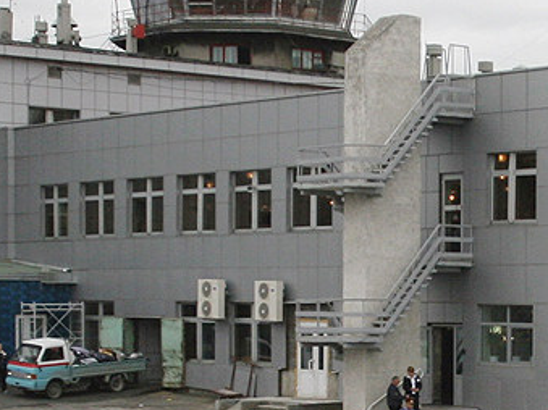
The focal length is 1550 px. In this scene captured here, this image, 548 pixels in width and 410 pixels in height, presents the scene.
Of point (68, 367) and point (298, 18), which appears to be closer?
point (68, 367)

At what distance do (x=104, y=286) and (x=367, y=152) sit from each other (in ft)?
55.8

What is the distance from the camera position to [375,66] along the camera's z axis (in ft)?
127

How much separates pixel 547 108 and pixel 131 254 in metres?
18.0

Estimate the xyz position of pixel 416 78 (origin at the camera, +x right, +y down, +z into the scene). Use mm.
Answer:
(3626, -3235, 39472)

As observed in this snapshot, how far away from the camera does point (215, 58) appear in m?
68.5

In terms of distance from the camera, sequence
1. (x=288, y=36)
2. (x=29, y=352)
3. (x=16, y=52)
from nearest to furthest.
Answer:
(x=29, y=352), (x=16, y=52), (x=288, y=36)

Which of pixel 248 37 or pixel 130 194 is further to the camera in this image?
pixel 248 37

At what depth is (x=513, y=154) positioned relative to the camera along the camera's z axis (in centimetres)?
3936

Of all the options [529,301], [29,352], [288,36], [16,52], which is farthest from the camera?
[288,36]

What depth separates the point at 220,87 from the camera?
62751 millimetres

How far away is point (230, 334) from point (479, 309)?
10.4 metres

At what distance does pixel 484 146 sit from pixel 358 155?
3.67 m

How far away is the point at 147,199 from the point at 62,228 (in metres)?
5.04

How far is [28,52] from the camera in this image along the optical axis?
56749 mm

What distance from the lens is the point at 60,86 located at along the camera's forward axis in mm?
58066

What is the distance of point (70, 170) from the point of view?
54.0 metres

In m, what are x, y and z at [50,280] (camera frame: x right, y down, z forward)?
(-7.71, 2.60, 53.54)

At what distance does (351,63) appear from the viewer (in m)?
39.0

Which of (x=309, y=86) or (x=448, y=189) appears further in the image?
(x=309, y=86)

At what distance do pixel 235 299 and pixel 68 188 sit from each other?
31.2ft

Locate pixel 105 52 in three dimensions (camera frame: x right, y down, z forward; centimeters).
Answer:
(-642, -583, 5928)

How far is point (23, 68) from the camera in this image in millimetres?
57057
